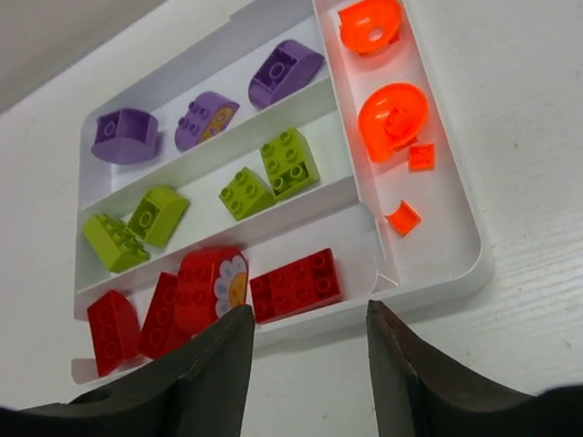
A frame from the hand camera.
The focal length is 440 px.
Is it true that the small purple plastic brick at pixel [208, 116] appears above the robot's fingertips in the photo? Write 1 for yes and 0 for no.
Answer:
1
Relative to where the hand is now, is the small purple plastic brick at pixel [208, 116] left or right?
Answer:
left
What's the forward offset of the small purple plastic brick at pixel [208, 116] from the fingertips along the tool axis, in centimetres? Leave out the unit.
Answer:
24.0
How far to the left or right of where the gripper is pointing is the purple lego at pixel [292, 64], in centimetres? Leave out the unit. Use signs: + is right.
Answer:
-1.9
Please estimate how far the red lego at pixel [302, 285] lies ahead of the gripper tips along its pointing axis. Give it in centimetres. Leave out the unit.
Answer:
8.2
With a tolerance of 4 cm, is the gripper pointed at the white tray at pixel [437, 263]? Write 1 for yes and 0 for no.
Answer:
0
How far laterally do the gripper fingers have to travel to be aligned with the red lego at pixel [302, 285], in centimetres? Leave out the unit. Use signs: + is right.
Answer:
-0.9
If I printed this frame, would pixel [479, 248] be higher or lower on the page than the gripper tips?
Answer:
higher
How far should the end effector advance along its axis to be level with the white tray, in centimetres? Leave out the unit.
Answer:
8.5
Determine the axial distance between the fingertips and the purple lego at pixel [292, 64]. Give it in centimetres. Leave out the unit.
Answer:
25.2
